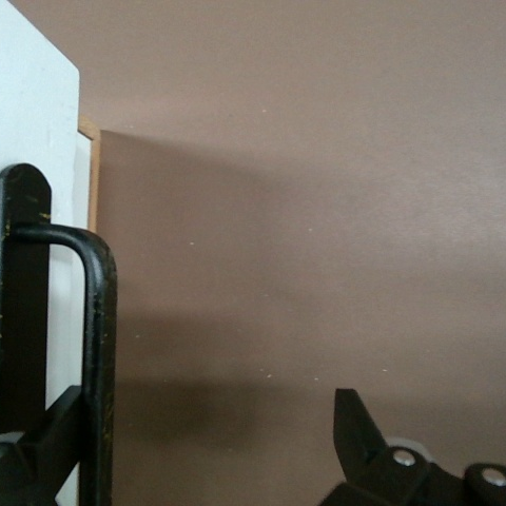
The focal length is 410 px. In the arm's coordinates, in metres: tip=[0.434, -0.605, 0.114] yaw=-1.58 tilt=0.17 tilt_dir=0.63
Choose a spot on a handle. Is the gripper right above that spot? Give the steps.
Handle: pixel (96, 349)
Spot straight below the gripper: (243, 354)
Offset right in the picture: about -0.035 m
Offset up in the picture: about 0.031 m
Picture right, in the arm's axes = (cos(yaw), sin(yaw)) = (cos(-1.58), sin(-1.58)) = (-0.009, -1.000)
Picture up, in the arm's axes = (-sin(yaw), cos(yaw)) = (1.000, -0.009)
Move = offset right * picture right + offset up * picture up = -0.035 * (-0.009, -1.000) + 0.031 * (1.000, -0.009) = (0.031, 0.035) m
Target = tip + move = (0.434, -0.605) + (0.031, 0.035) = (0.465, -0.570) m
Length of the move = sqrt(0.031^2 + 0.035^2) = 0.047 m
Lined up (within 0.02 m)? 0.047 >= 0.02, so no
